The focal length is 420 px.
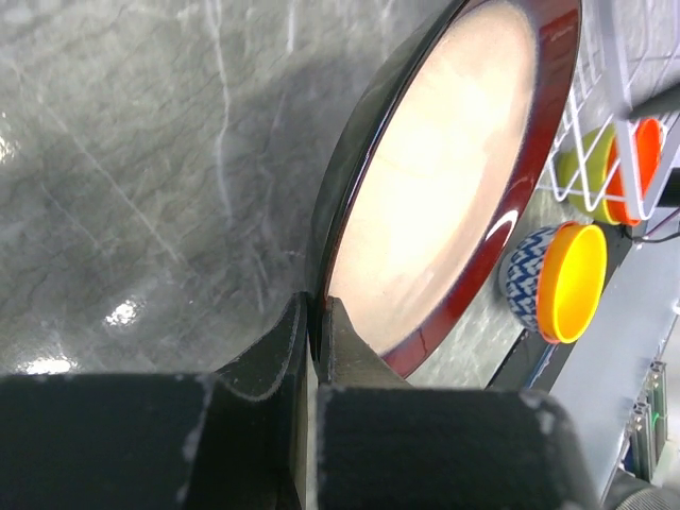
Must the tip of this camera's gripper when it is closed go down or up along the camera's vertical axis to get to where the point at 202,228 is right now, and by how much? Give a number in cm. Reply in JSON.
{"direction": "up", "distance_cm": 3.3}

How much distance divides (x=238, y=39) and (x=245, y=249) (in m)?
0.11

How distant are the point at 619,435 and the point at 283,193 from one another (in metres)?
0.91

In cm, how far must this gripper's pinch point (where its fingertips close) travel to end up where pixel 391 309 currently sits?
8.3

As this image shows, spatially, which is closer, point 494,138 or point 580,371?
point 494,138

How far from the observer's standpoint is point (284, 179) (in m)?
0.24

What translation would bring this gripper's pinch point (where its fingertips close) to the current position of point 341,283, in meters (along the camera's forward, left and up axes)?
(0.031, -0.007, 0.007)

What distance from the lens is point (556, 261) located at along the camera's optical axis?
0.35 metres

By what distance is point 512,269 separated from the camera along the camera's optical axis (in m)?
0.39

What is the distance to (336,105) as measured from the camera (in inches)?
10.30

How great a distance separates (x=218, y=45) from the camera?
0.21 m

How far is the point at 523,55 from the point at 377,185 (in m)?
0.10

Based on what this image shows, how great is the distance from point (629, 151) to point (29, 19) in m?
0.35

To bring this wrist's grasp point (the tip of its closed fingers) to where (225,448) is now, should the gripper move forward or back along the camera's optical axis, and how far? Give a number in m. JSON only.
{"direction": "back", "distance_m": 0.109}

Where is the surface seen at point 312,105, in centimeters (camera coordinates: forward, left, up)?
(25.0, 1.5, 9.2)

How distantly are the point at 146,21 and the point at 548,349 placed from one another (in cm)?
53.0

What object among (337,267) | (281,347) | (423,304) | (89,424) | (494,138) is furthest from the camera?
(423,304)

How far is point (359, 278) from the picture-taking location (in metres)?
0.19

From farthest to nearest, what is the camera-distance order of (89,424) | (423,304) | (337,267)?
(423,304)
(337,267)
(89,424)

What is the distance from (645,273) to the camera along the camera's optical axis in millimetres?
775

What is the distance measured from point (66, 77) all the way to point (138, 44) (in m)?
0.04

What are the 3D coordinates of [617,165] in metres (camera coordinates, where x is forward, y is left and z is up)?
(0.414, -0.281, 0.093)

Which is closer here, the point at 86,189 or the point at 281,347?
the point at 281,347

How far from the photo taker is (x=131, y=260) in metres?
0.20

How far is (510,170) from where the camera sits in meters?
0.25

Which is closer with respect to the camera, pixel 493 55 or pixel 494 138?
pixel 493 55

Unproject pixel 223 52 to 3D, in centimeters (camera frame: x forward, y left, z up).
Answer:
(21.1, 5.9, 10.5)
